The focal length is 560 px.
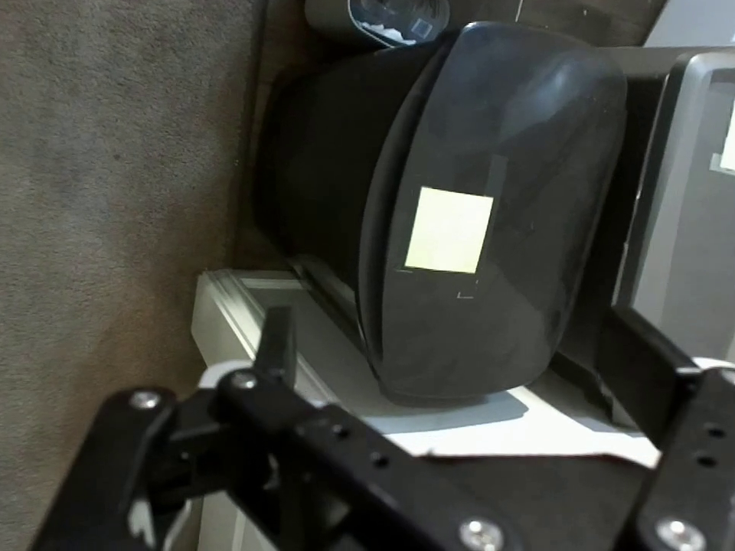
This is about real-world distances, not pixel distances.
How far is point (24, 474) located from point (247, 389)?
1113mm

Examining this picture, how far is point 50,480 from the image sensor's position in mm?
1015

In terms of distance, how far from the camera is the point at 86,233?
3.016 ft

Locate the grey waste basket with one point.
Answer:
(331, 20)

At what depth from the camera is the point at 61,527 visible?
77 millimetres

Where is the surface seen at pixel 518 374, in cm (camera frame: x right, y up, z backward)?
(17.3, -11.4, -65.4)

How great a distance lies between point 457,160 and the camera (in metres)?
0.518

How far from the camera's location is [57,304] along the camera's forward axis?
93.1 centimetres

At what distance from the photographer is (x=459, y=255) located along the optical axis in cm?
54.7

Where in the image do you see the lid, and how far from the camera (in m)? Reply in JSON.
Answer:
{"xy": [529, 237], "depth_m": 0.580}

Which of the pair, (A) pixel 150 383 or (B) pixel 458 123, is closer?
(B) pixel 458 123

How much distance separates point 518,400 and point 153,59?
2.489 ft

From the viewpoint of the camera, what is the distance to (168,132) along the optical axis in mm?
934

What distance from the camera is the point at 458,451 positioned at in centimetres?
60.5

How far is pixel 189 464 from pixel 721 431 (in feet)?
0.314

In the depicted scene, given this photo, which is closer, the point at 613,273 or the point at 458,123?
the point at 458,123

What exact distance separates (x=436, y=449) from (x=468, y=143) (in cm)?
31.6

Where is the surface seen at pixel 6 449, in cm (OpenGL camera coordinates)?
(-63.4, -30.6, -96.2)

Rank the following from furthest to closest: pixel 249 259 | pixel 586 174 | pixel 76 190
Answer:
1. pixel 249 259
2. pixel 76 190
3. pixel 586 174
